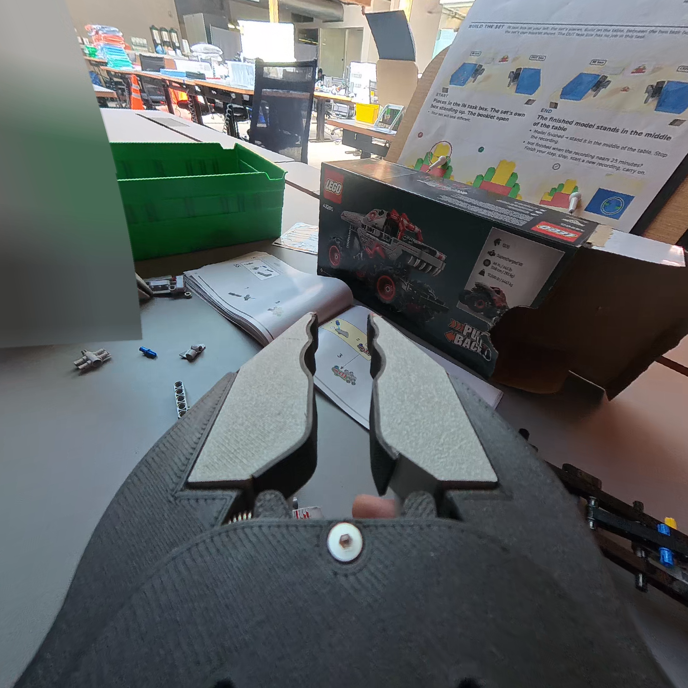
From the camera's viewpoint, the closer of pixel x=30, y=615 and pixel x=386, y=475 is pixel x=386, y=475.
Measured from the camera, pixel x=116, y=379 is 25.2 cm away.
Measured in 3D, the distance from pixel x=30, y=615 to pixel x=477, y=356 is 34.7 cm.
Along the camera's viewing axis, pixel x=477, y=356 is 28.9 cm out.
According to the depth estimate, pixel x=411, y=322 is 33.2 cm from the camera.
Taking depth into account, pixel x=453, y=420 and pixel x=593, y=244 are 21.1 cm apart.
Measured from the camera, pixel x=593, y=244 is 20.2 cm away.
